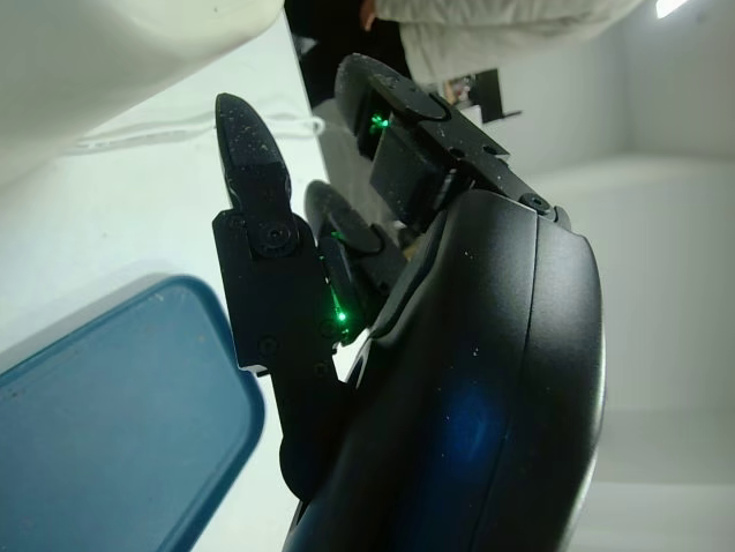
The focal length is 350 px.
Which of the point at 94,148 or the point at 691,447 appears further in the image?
the point at 691,447

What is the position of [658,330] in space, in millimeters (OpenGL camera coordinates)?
(2409, -454, -2932)

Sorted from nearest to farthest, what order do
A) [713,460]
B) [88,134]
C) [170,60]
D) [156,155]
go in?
1. [170,60]
2. [88,134]
3. [156,155]
4. [713,460]

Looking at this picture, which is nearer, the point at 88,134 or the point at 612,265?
the point at 88,134

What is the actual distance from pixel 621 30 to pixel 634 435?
3412mm

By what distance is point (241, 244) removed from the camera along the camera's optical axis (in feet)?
0.25

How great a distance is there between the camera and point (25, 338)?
0.17 meters

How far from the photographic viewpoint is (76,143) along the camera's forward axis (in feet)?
0.65

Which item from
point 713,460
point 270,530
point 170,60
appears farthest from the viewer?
point 713,460

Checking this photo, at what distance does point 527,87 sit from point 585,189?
1025mm

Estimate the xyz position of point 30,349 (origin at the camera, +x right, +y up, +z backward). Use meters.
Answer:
(-0.172, -0.037, -0.168)

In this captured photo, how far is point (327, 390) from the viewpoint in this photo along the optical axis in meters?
0.07

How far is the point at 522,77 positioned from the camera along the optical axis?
299.5 cm

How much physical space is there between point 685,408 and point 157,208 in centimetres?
419.4

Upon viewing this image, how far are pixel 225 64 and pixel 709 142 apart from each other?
3.66 metres

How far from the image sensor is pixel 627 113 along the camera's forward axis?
292.8cm

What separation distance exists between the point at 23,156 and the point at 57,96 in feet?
0.23

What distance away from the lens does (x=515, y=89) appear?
3.04m

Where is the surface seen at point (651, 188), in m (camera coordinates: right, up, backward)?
(2.245, 0.690, -2.778)

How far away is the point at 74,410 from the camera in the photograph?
18.3 cm

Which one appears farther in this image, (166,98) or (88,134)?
(166,98)

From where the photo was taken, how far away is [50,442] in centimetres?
17.0

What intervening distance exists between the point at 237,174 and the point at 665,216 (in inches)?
142.95
